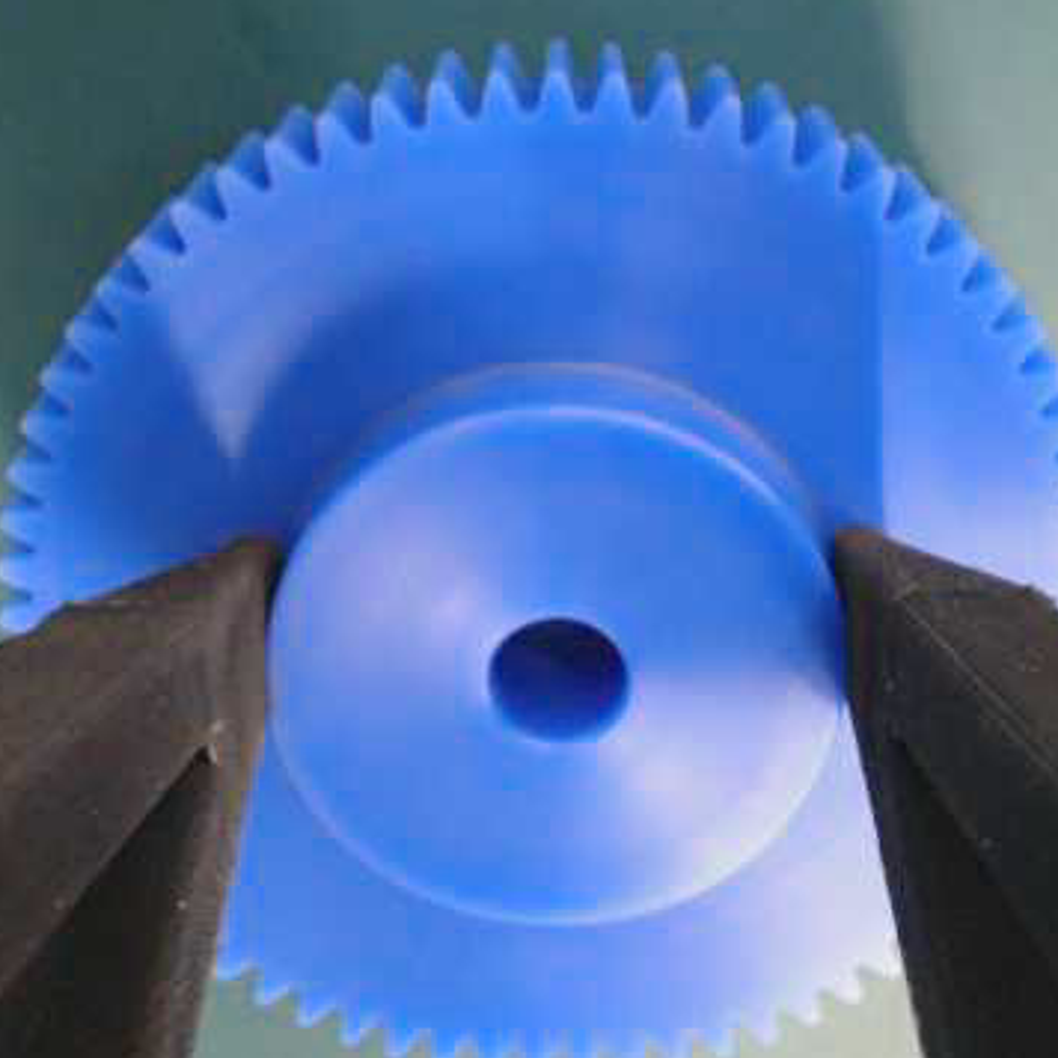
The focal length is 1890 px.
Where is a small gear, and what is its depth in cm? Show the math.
Position in the image: (557, 355)
Edges: (268, 742), (1007, 281)
Size in pixels = √((1007 - 268)² + (742 - 281)²) = 871 px
Physical size ≈ 7.5 cm
Depth = focal length · physical size / size in pixels = 1890 · 7.5 / 871 = 16.3 cm
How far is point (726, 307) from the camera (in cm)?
16.4
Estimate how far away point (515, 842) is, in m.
0.17
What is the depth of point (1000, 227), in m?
0.20
